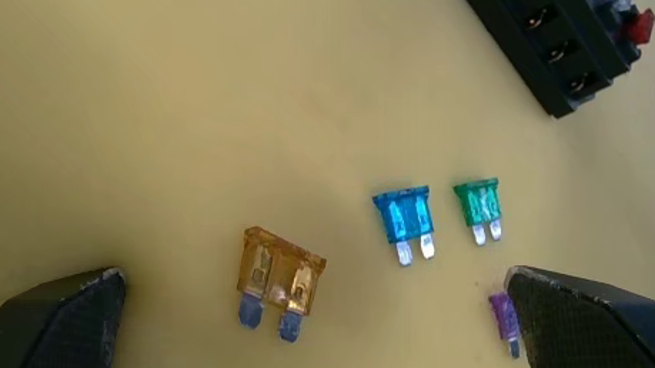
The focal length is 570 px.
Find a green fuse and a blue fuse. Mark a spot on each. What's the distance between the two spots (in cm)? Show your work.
Green fuse: at (477, 196), depth ≈ 15.9 cm
Blue fuse: at (407, 220), depth ≈ 13.7 cm
Offset across the image ≈ 2.7 cm
Depth offset = 15.9 - 13.7 = 2.2 cm
Total distance = √(offset across the image² + depth offset²) = √(2.7² + 2.2²) = 3.5 cm
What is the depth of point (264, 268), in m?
0.108
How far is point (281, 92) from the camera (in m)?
0.126
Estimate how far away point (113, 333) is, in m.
0.089
